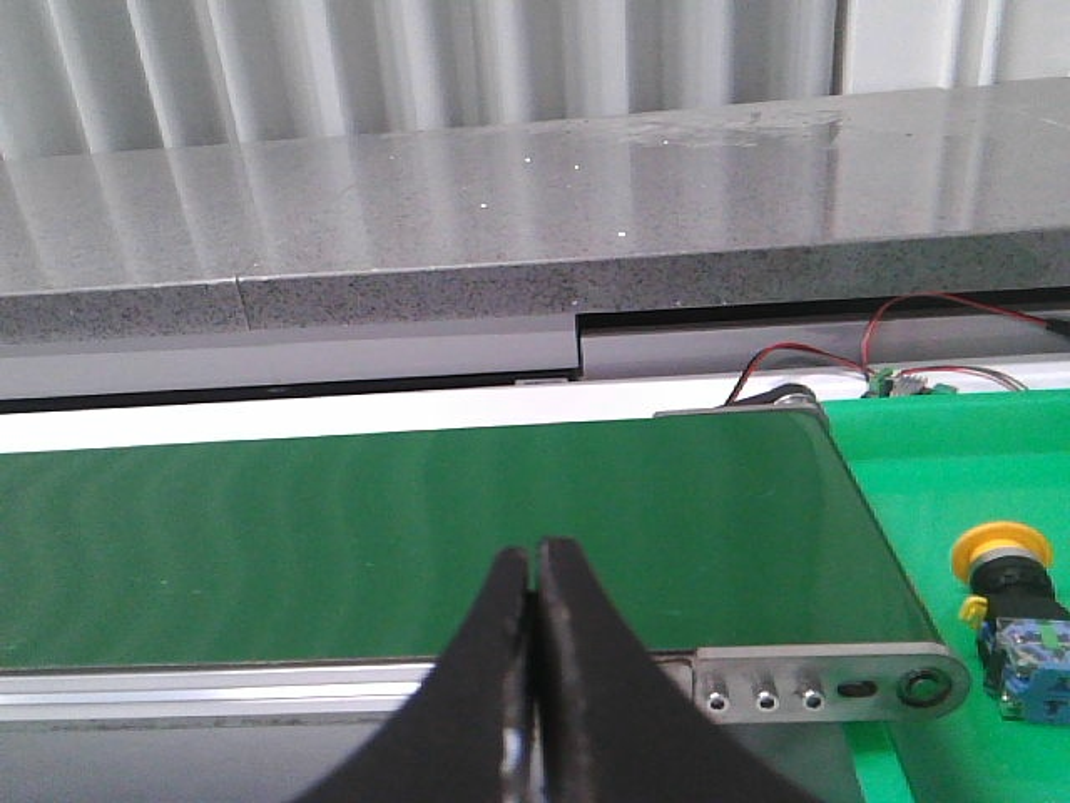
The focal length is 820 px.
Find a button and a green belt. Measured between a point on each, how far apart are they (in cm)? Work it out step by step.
Button: at (1012, 618), depth: about 31.6 cm
Green belt: at (420, 536), depth: about 32.9 cm
Difference in the image plane: about 22.9 cm
Depth difference = 32.9 - 31.6 = 1.3 cm
Straight-line distance = sqrt(difference in the image plane^2 + depth difference^2) = sqrt(22.9^2 + 1.3^2) = 22.9 cm
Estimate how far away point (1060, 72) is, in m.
1.004
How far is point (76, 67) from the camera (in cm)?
104.4
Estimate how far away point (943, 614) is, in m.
0.364
